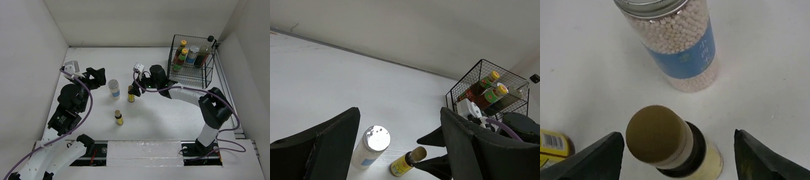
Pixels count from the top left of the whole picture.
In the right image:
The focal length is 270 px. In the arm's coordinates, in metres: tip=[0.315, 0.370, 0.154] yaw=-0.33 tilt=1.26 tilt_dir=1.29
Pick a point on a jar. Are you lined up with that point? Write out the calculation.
Jar: pixel (666, 17)
Where the gripper would land if lowered straight down: (678, 137)
Gap right in the image ~ -0.006 m
Gap up in the image ~ 0.072 m
Image right, in the arm's axes = (cos(yaw), sin(yaw)) = (cos(-0.33), sin(-0.33)) = (0.946, -0.324)
Image up, in the arm's axes = (-sin(yaw), cos(yaw)) = (0.324, 0.946)
Move = gap right * image right + gap up * image up = -0.006 * (0.946, -0.324) + 0.072 * (0.324, 0.946) = (0.018, 0.070) m
New position = tip + move = (0.315, 0.370) + (0.018, 0.070) = (0.333, 0.440) m
Distance to move = sqrt(0.018**2 + 0.070**2) = 0.072 m
Lined up (within 0.02 m)? 0.072 >= 0.02, so no
